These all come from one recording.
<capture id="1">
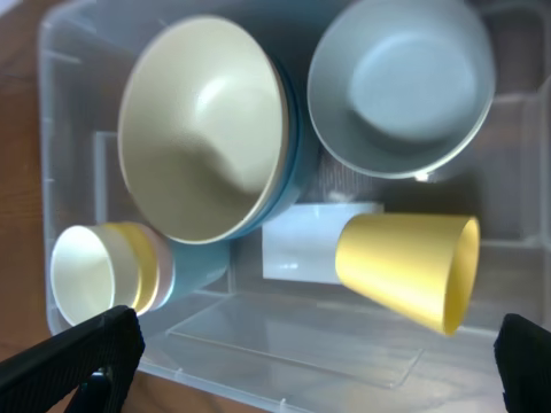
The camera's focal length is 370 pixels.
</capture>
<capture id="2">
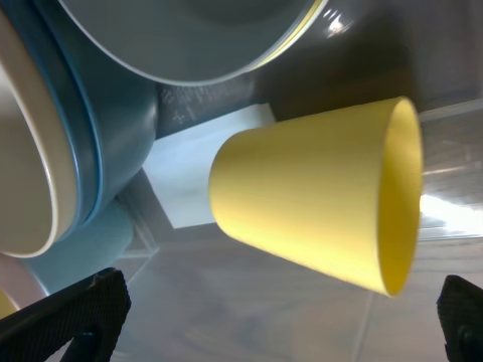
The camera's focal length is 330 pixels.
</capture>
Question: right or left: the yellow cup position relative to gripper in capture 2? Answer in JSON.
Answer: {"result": "right"}

